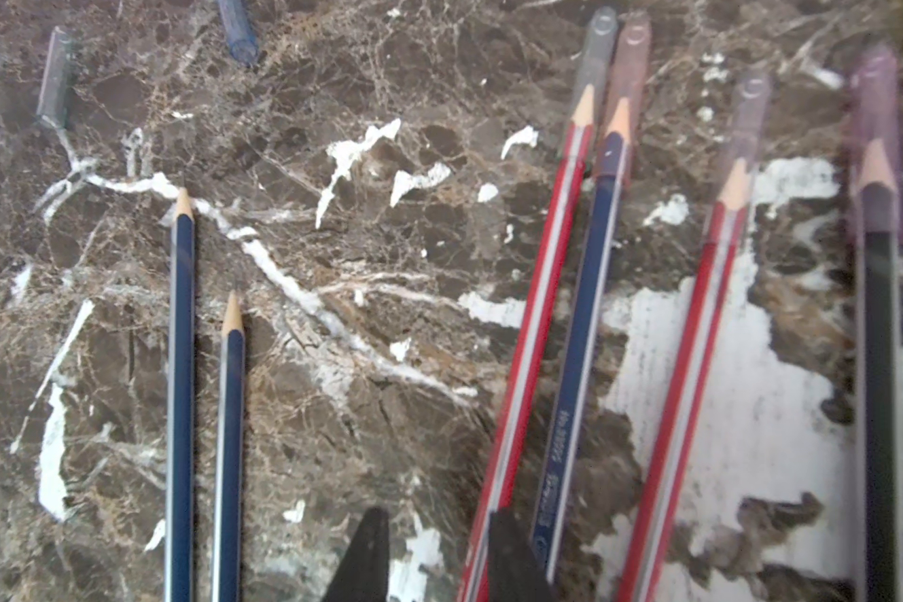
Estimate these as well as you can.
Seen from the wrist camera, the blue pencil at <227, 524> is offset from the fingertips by 6 cm to the left.
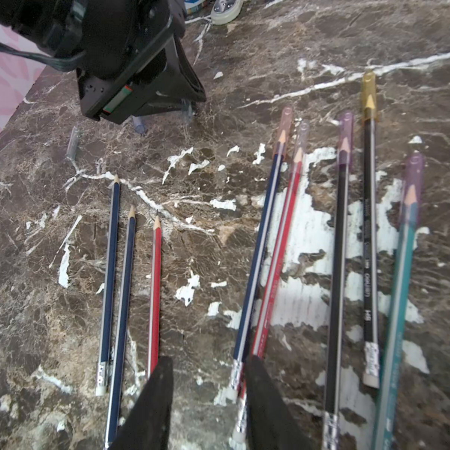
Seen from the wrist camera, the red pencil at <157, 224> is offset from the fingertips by 4 cm to the left.
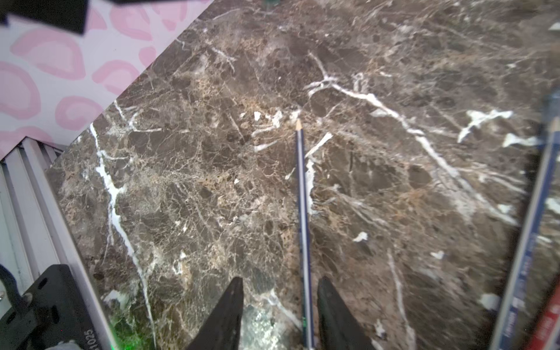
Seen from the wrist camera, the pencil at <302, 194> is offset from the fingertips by 2 cm to the right.
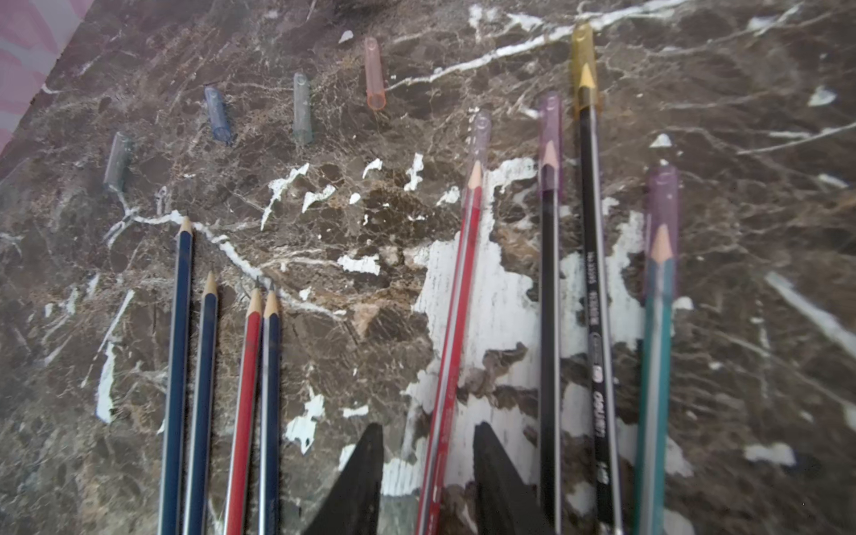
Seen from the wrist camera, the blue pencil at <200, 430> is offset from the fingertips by 10 cm to the left.
